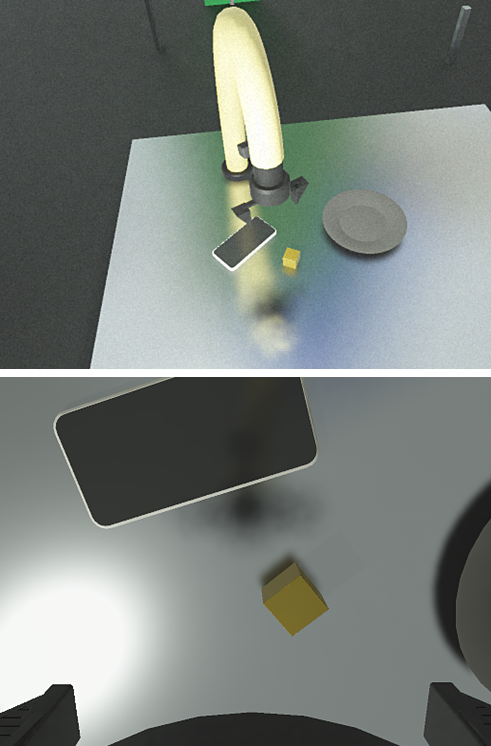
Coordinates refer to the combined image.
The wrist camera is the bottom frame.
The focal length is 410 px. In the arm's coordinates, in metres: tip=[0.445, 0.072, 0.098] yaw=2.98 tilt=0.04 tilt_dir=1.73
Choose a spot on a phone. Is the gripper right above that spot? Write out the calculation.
Phone: pixel (189, 436)
Going straight down, the gripper lands at: (247, 558)
Offset right in the image ≈ -0.035 m
Offset up in the image ≈ 0.079 m
Image right, in the arm's axes = (cos(yaw), sin(yaw)) = (cos(2.98), sin(2.98)) = (-0.987, 0.161)
Image up, in the arm's axes = (-sin(yaw), cos(yaw)) = (-0.161, -0.987)
Move = offset right · image right + offset up · image up = -0.035 · (-0.987, 0.161) + 0.079 · (-0.161, -0.987) = (0.022, -0.084) m
Goal = tip + move = (0.445, 0.072) + (0.022, -0.084) = (0.467, -0.012) m
Length of the move = √(0.022² + (-0.084)²) = 0.087 m
Lined up (within 0.02 m)? 0.087 ≥ 0.02, so no
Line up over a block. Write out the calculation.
Block: pixel (294, 600)
Going straight down, the gripper lands at: (247, 558)
Offset right in the image ≈ 0.029 m
Offset up in the image ≈ -0.020 m
Image right, in the arm's axes = (cos(yaw), sin(yaw)) = (cos(2.98), sin(2.98)) = (-0.987, 0.161)
Image up, in the arm's axes = (-sin(yaw), cos(yaw)) = (-0.161, -0.987)
Move = offset right · image right + offset up · image up = 0.029 · (-0.987, 0.161) + (-0.020) · (-0.161, -0.987) = (-0.025, 0.024) m
Goal = tip + move = (0.445, 0.072) + (-0.025, 0.024) = (0.420, 0.096) m
Length of the move = √((-0.025)² + 0.024²) = 0.035 m
Lined up before moving (within 0.02 m)? 0.035 ≥ 0.02, so no
